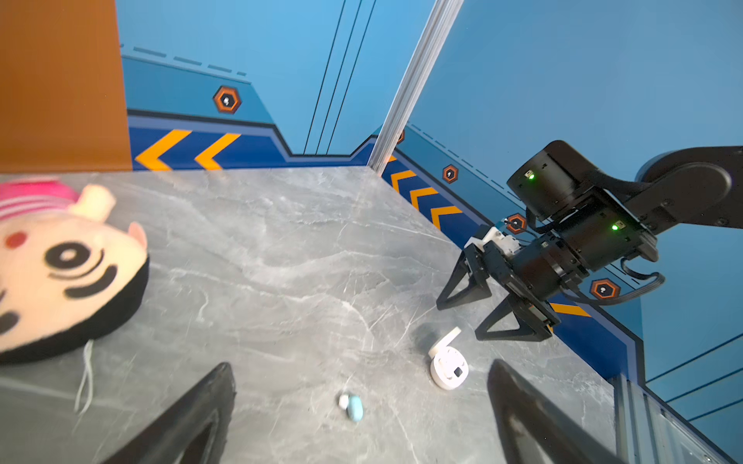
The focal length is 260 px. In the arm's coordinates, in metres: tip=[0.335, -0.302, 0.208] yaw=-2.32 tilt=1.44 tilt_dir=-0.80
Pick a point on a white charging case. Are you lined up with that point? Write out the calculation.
White charging case: pixel (450, 369)
Spot straight below the gripper: below the image
Error right in the image ≈ 0.200 m
Error up in the image ≈ 0.127 m
Image right, in the arm's axes = (cos(yaw), sin(yaw)) = (cos(-2.32), sin(-2.32)) = (-0.681, -0.732)
Image up, in the arm's axes = (-sin(yaw), cos(yaw)) = (0.732, -0.681)
Move = error right × image right + error up × image up = 0.200 × (-0.681, -0.732) + 0.127 × (0.732, -0.681) = (-0.043, -0.233) m
New position = tip + move = (0.335, -0.302) + (-0.043, -0.233) = (0.292, -0.535) m
Distance to move = √((-0.043)² + (-0.233)²) = 0.237 m
Lined up (within 0.02 m)? 0.237 ≥ 0.02, so no
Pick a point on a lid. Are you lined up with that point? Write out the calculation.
Lid: pixel (442, 343)
Spot straight below the gripper: below the image
Error right in the image ≈ 0.196 m
Error up in the image ≈ 0.159 m
Image right, in the arm's axes = (cos(yaw), sin(yaw)) = (cos(-2.32), sin(-2.32)) = (-0.681, -0.732)
Image up, in the arm's axes = (-sin(yaw), cos(yaw)) = (0.732, -0.681)
Move = error right × image right + error up × image up = 0.196 × (-0.681, -0.732) + 0.159 × (0.732, -0.681) = (-0.017, -0.252) m
New position = tip + move = (0.335, -0.302) + (-0.017, -0.252) = (0.318, -0.554) m
Distance to move = √((-0.017)² + (-0.252)²) = 0.253 m
Lined up (within 0.02 m)? 0.253 ≥ 0.02, so no
